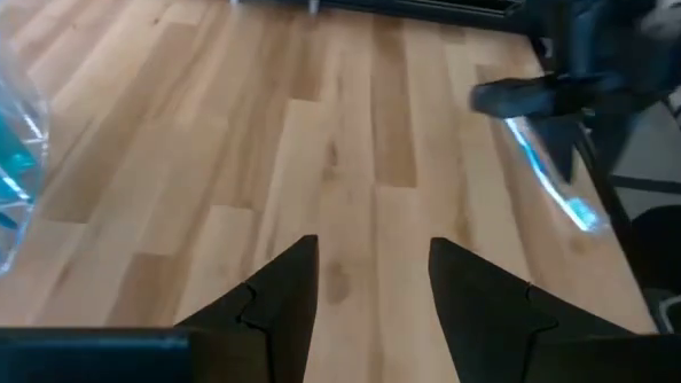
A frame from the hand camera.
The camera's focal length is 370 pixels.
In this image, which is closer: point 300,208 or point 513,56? point 300,208
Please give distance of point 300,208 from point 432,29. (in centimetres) 35.7
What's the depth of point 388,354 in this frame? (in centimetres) 25.3
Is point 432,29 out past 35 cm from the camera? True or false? True
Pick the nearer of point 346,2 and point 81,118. point 81,118
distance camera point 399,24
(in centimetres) 51.9
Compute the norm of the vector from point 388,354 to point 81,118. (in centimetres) 34.5
